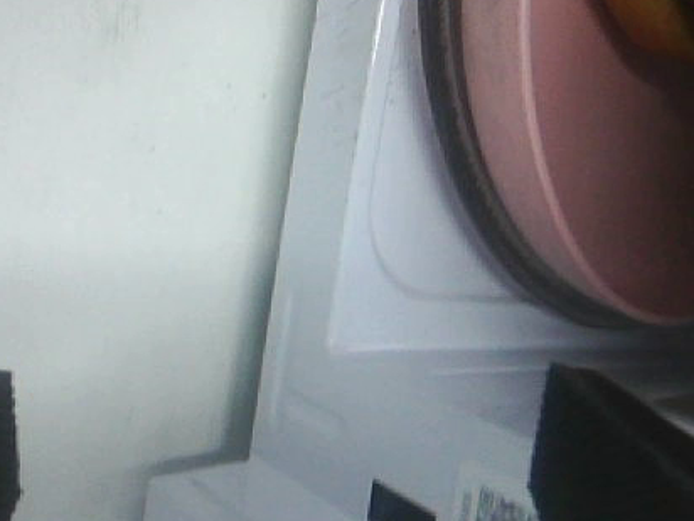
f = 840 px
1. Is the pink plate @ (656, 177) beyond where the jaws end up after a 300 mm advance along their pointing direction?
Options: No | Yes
No
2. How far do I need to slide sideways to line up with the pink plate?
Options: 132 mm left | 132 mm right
132 mm right
